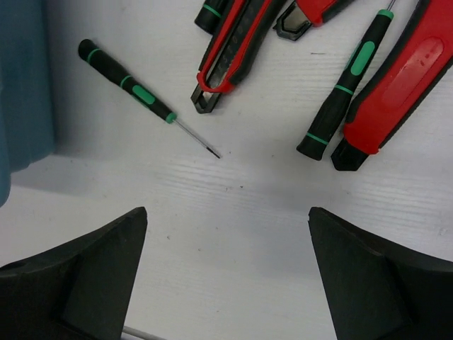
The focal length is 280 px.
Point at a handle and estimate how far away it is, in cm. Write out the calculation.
Position in the image: (420, 58)
Opposite edges: (384, 62), (429, 91)
Apparent size = sqrt((429 - 384)^2 + (91 - 62)^2) = 54 px
Real size ≈ 3.0 cm
Distance from the camera = focal length * real size / apparent size = 280 * 3.0 / 54 = 15.6 cm
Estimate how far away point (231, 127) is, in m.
0.214
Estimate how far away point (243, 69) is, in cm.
19.0
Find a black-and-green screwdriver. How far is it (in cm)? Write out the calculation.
Position in the image: (101, 61)
Opposite edges: (80, 44), (218, 158)
Apparent size = sqrt((218 - 80)^2 + (158 - 44)^2) = 179 px
Real size ≈ 14.7 cm
Distance from the camera = focal length * real size / apparent size = 280 * 14.7 / 179 = 23.0 cm
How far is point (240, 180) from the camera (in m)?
0.220
